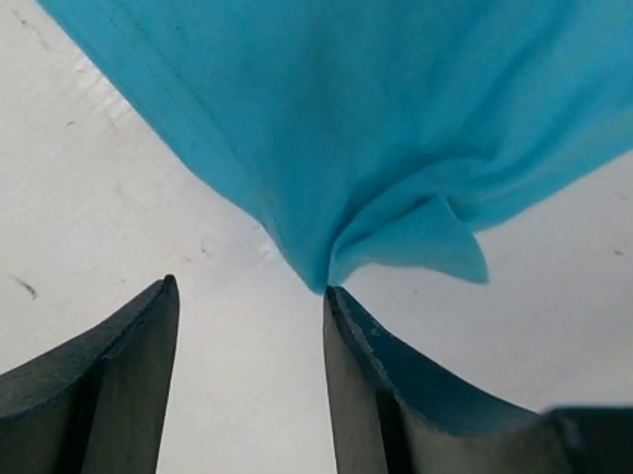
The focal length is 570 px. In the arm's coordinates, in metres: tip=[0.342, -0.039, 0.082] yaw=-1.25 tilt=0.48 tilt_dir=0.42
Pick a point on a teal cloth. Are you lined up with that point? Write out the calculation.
Teal cloth: pixel (386, 61)
Spot straight below the gripper: (267, 206)
Offset right in the picture ≈ 0.039 m
Offset up in the picture ≈ 0.052 m
Picture right, in the arm's axes = (cos(yaw), sin(yaw)) = (cos(-1.25), sin(-1.25)) = (0.315, -0.949)
Picture up, in the arm's axes = (-sin(yaw), cos(yaw)) = (0.949, 0.315)
Move = offset right * picture right + offset up * picture up = 0.039 * (0.315, -0.949) + 0.052 * (0.949, 0.315) = (0.062, -0.021) m
Target = tip + move = (0.342, -0.039) + (0.062, -0.021) = (0.404, -0.060) m
Distance to move = sqrt(0.062^2 + (-0.021)^2) = 0.065 m
Lined up (within 0.02 m)? 0.065 >= 0.02, so no
